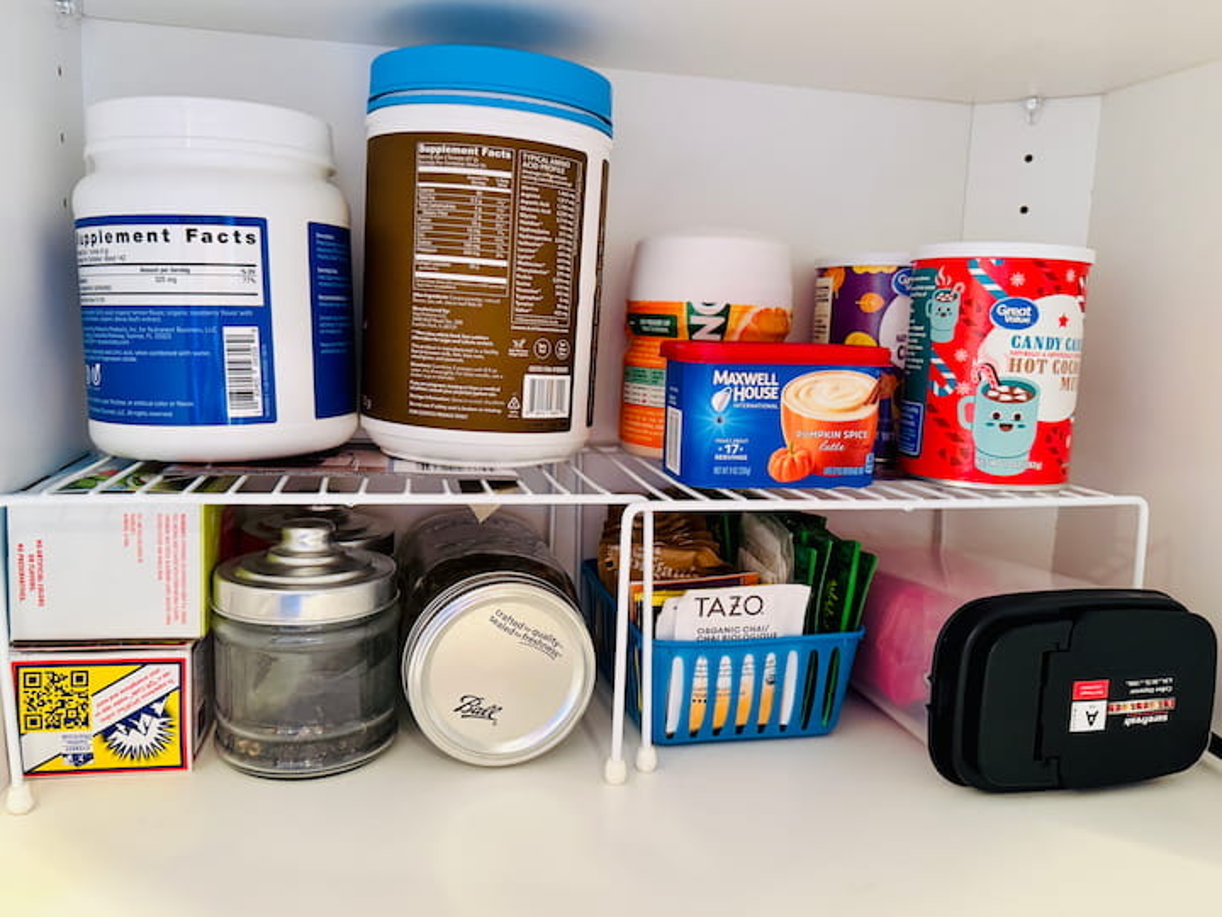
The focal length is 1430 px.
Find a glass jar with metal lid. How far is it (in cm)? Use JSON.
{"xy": [304, 654], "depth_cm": 71.3}
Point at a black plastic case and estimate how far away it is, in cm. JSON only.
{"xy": [1071, 688], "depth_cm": 72.2}
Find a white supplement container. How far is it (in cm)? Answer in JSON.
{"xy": [481, 252], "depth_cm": 71.0}
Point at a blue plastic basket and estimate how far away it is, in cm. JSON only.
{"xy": [725, 669], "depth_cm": 76.3}
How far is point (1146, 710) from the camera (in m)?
0.732
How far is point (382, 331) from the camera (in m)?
0.734
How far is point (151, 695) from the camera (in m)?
0.707
